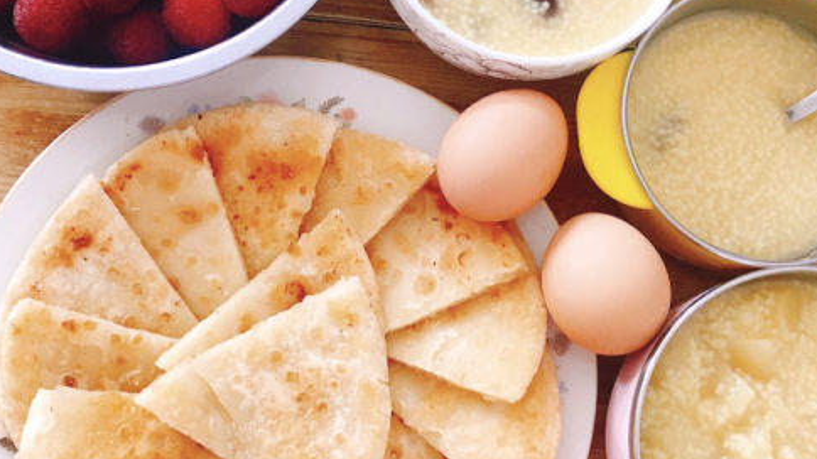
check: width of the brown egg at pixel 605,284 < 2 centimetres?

no

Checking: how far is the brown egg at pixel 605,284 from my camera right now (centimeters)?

It's roughly 51.8 centimetres from the lens.

